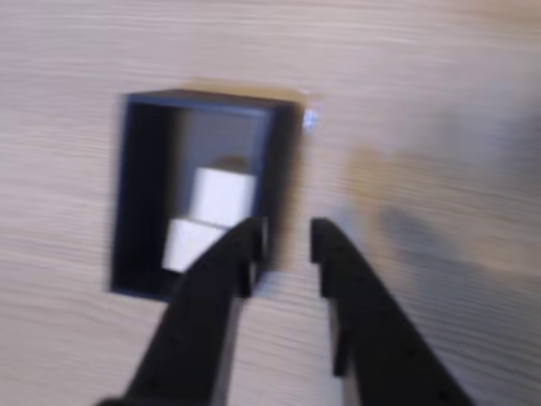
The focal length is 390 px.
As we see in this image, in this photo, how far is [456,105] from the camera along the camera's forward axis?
14.9 centimetres

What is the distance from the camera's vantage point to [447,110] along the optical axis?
0.492 ft

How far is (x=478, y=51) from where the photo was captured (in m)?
0.148

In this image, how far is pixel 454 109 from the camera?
149 millimetres

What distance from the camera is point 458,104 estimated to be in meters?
0.149

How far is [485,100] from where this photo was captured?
14.7 cm
